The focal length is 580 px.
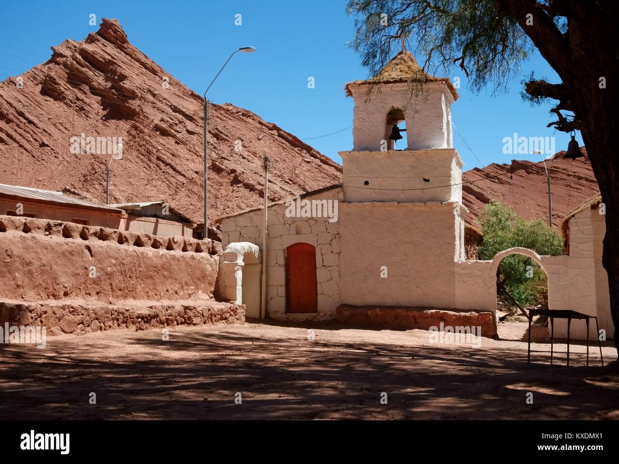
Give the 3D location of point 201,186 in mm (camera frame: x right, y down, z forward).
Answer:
(-8794, -3687, 47315)

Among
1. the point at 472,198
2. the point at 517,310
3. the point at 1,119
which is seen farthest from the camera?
the point at 472,198

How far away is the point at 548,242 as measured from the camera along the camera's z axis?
28.2m

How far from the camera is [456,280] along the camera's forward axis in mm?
16828

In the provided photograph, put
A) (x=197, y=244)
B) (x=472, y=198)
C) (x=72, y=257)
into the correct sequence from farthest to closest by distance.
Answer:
(x=472, y=198), (x=197, y=244), (x=72, y=257)

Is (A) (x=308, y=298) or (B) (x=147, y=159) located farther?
(B) (x=147, y=159)

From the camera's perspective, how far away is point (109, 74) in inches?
2177

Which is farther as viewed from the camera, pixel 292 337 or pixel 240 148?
pixel 240 148

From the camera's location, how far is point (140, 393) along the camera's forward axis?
529 centimetres

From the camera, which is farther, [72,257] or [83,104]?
[83,104]

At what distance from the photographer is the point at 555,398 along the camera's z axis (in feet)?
16.4

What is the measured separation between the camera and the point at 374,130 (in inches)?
710

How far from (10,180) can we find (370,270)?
3336cm

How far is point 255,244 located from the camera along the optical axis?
61.3 ft

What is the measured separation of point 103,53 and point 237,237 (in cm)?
4465

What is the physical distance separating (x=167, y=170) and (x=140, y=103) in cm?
946

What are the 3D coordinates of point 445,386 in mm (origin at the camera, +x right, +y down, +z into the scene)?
(1395, 1577, 5948)

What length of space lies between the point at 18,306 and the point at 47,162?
133 ft

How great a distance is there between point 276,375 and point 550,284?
452 inches

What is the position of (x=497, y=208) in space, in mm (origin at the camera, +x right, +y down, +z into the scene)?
(9927, -1241, 30635)

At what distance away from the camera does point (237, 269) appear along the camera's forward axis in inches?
572

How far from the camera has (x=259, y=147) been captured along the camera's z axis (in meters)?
57.5
